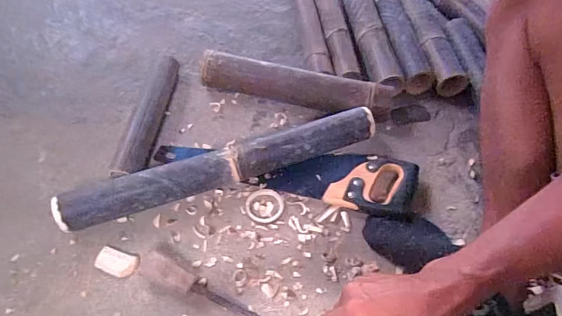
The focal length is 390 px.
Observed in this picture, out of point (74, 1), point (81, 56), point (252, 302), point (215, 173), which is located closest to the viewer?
point (252, 302)

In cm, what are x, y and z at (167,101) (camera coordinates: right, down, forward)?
(-21.9, -11.0, 75.4)

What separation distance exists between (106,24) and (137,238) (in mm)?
564

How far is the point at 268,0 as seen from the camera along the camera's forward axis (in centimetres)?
99.9

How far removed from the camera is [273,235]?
632 mm

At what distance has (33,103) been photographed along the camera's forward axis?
797mm

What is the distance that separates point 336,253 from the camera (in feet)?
2.007

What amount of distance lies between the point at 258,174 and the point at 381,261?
0.247 m

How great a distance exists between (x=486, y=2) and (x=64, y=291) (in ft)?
3.502

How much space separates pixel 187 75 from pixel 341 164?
387 millimetres

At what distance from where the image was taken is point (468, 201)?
667 millimetres

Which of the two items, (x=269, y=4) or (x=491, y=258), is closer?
(x=491, y=258)

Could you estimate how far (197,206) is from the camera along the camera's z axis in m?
0.662

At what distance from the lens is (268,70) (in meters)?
0.762

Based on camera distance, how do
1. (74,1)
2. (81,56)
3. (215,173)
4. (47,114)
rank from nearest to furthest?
(215,173) → (47,114) → (81,56) → (74,1)

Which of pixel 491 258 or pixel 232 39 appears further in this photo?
pixel 232 39

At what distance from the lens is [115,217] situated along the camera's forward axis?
617 millimetres

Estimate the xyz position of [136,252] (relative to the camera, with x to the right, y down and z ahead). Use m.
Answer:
(-0.226, 0.148, 0.609)

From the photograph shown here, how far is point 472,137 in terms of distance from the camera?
0.734m

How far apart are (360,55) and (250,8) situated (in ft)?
1.129

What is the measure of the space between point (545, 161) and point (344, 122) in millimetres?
314

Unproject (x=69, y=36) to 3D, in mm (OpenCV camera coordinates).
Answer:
(-487, -280, 897)
